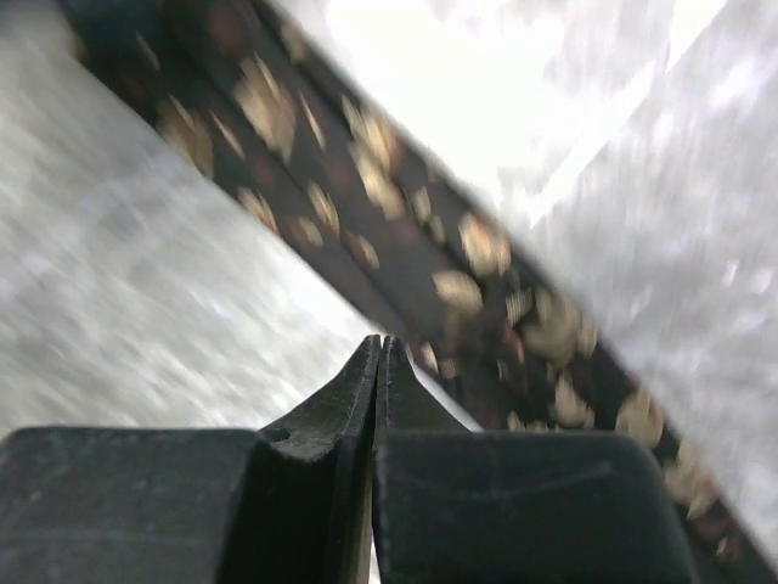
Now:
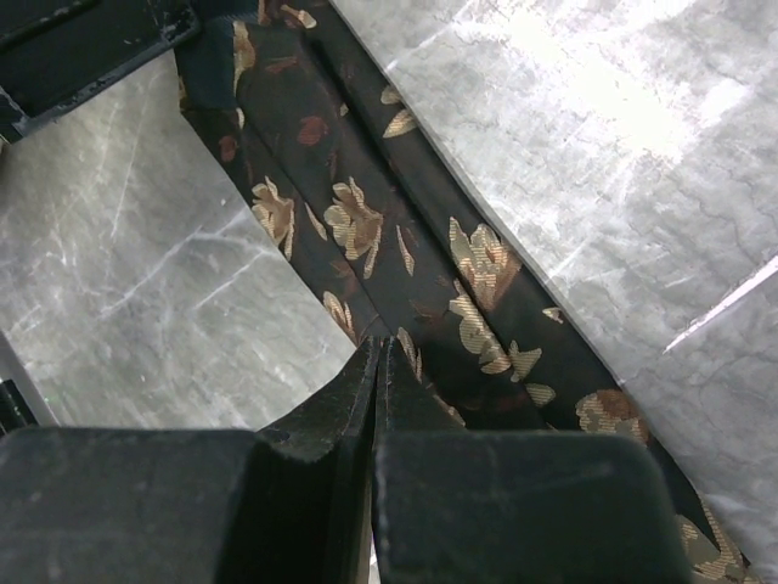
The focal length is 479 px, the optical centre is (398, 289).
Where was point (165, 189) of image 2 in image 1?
[78, 153]
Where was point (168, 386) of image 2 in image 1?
[94, 354]
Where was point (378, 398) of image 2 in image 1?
on the gripper
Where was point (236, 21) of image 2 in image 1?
out of view
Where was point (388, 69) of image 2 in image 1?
[301, 27]
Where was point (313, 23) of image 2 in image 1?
out of view
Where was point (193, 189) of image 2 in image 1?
[112, 149]
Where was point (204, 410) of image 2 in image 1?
[140, 368]
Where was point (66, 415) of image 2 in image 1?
out of view
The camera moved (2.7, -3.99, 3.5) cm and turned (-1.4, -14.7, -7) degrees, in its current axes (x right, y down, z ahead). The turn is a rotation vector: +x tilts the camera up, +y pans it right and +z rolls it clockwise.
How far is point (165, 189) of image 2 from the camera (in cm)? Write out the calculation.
Match in image 1: (78, 153)
Lens distortion: small
With the camera's turn undone = (78, 153) rotated by (1.4, 14.7, 7) degrees = (247, 130)
Disparity in x = 247 - 165 = 82 px
Pixels from centre = 247 - 398 = -151 px
Depth = (focal length * move right - pixels from centre * move ahead) / disparity = (479 * 2.7 - (-151) * 3.5) / 82 = (1293.3 - (-528.5)) / 82 = 1821.8 / 82 = 22.2 cm
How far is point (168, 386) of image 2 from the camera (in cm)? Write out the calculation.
Match in image 1: (94, 354)
Lens distortion: small
With the camera's turn undone = (94, 354) rotated by (1.4, 14.7, 7) degrees = (241, 309)
Disparity in y = 309 - 386 = -77 px
Pixels from centre = 309 - 289 = 20 px
Depth = (focal length * move down - pixels from centre * move ahead) / disparity = (479 * (-3.99) - 20 * 3.5) / (-77) = (-1911.21 - 70) / (-77) = -1981.21 / (-77) = 25.7 cm
